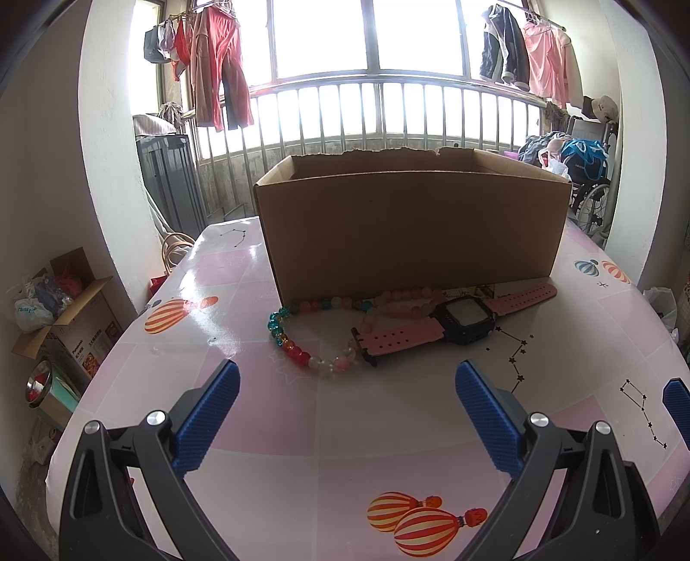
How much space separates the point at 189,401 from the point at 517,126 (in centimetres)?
236.7

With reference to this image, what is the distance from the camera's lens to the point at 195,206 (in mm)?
1447

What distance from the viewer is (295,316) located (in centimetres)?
29.2

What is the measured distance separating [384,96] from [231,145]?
4.128 ft

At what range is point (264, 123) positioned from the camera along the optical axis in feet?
5.587

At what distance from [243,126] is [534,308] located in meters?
1.941

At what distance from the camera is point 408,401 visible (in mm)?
191

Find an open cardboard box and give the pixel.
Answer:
(409, 224)

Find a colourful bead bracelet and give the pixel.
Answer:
(297, 345)

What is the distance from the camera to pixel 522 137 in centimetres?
149.2

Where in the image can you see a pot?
(40, 383)

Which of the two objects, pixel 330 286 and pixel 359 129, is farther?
pixel 359 129

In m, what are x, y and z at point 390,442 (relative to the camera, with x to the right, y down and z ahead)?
(0.032, 0.108, 0.165)

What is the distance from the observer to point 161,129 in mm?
1279

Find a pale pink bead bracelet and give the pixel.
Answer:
(403, 304)

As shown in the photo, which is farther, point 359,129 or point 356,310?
point 359,129

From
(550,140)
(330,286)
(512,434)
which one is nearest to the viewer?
(512,434)

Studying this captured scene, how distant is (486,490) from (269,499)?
5.70 inches

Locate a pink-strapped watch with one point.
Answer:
(461, 317)

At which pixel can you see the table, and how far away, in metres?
(336, 474), 0.148 metres

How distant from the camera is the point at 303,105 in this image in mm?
1637

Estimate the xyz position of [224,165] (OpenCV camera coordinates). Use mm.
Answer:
(-1011, -1041, 1889)

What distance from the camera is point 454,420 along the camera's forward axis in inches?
6.77
